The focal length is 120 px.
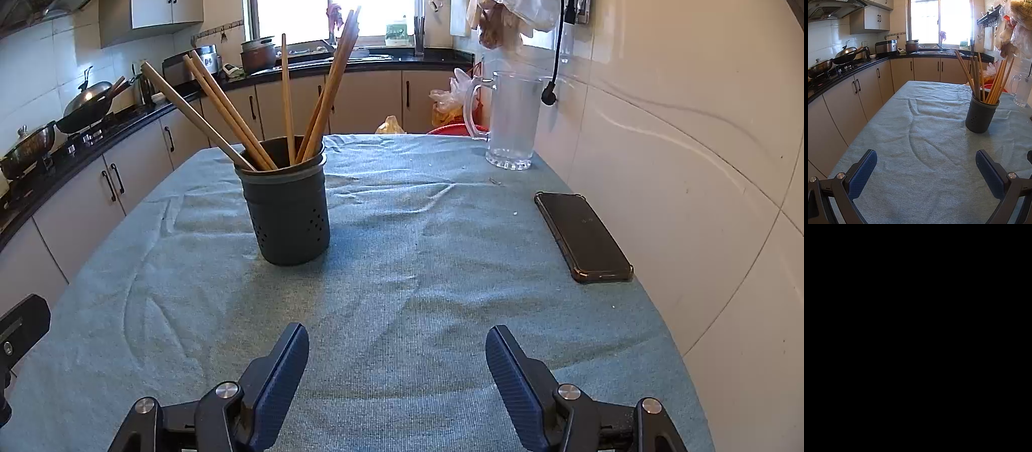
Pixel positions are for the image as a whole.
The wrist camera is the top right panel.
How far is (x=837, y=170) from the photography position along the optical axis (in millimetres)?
206

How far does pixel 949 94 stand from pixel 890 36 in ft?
6.614

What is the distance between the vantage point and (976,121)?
0.289 m

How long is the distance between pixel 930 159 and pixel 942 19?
7.237 feet

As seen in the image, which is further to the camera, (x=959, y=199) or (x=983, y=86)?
(x=983, y=86)

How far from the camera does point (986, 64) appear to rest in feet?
4.125

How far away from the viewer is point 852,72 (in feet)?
3.015

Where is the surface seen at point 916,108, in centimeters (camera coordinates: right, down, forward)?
(-1.3, -1.3, 42.1)

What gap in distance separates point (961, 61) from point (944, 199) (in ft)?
1.000

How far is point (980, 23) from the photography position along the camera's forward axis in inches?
48.98

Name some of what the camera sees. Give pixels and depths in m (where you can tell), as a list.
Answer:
- blue-green tablecloth (920, 134): 0.312 m
- clear glass mug (1021, 91)
- dark grey perforated utensil holder (980, 115): 0.273 m

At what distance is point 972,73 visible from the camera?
139.0 cm

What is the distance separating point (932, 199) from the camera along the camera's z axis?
166mm

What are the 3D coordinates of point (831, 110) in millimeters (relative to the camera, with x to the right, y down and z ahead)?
(-718, -18, 739)

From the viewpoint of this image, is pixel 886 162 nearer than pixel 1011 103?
Yes

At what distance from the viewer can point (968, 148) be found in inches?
10.33

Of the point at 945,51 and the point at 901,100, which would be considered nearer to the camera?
the point at 901,100

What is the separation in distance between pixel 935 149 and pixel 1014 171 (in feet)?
0.699
